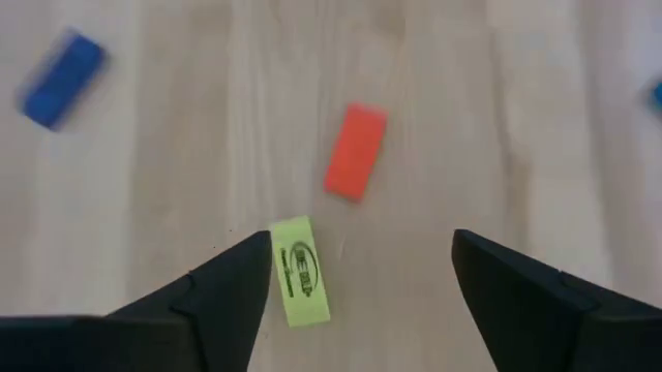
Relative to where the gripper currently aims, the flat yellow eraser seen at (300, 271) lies 2.6 cm to the left and 3.6 cm down.
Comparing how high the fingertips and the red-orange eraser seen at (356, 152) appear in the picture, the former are lower.
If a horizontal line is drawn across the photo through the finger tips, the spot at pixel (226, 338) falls below it.
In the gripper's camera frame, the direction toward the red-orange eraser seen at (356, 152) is up.
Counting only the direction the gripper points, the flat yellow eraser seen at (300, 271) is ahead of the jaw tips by 4.0 cm.
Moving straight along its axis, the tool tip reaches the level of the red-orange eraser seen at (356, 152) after 6.6 cm.
